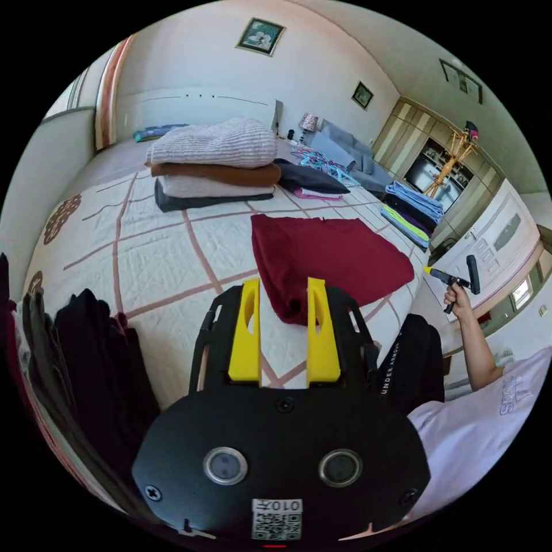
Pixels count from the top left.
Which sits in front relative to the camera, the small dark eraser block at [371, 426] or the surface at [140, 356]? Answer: no small dark eraser block in this image
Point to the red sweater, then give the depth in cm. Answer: [333, 256], 42.6 cm
